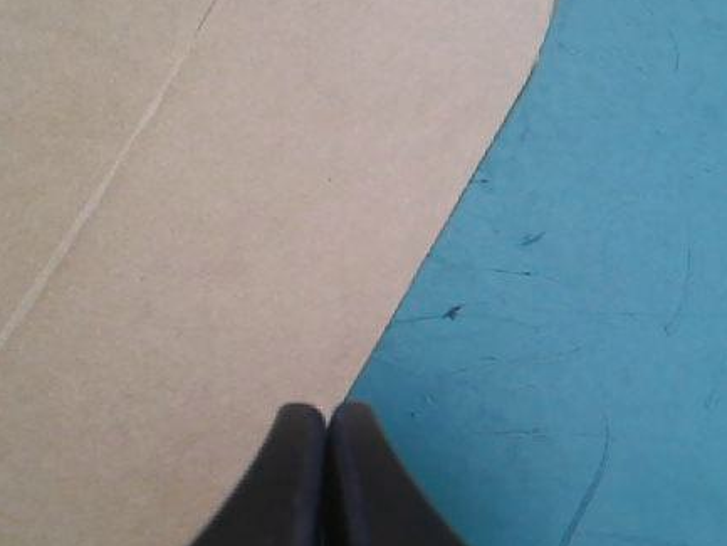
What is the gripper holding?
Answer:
nothing visible
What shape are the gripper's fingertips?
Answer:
tapered, with blunt tips
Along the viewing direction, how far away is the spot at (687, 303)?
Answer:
The spot at (687, 303) sits about 252 millimeters away.
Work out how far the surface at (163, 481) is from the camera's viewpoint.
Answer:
That's 241 millimeters.
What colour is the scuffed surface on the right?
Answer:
blue
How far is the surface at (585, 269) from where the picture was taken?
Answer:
254 millimeters or so.
